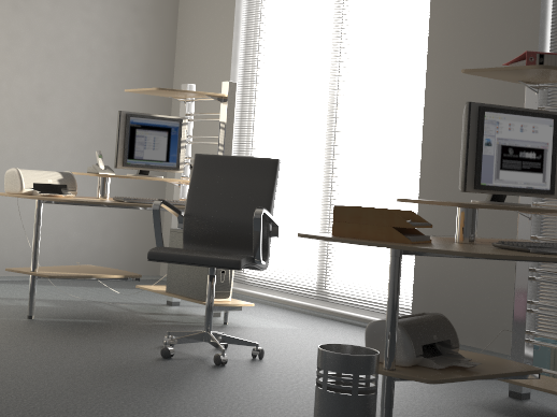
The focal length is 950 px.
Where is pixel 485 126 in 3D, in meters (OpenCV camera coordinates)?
(0.85, -0.35, 4.07)

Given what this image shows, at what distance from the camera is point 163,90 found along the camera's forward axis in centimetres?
613

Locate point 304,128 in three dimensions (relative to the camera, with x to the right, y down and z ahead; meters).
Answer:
(0.19, -0.59, 7.09)

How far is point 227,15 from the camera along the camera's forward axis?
772 centimetres

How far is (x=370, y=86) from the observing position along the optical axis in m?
6.77

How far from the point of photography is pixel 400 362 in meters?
3.59

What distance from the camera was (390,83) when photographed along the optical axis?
6.63 m

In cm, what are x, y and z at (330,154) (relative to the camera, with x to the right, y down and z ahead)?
(37, -39, 687)

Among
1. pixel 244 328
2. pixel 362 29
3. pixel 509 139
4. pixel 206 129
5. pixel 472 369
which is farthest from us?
pixel 206 129

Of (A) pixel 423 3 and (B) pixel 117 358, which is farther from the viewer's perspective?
(A) pixel 423 3

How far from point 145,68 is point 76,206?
134 centimetres

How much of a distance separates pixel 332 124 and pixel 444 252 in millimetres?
3751

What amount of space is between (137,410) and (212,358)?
121 centimetres

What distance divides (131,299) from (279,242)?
120cm

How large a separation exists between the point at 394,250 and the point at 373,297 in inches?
128

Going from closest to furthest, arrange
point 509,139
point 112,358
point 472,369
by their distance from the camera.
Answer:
1. point 472,369
2. point 509,139
3. point 112,358

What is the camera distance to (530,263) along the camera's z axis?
4593mm

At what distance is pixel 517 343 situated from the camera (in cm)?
463

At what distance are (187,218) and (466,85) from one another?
197cm

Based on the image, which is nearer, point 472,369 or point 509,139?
point 472,369

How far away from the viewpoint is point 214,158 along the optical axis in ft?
17.3

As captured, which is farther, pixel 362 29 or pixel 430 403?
pixel 362 29

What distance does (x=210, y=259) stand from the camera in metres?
4.66
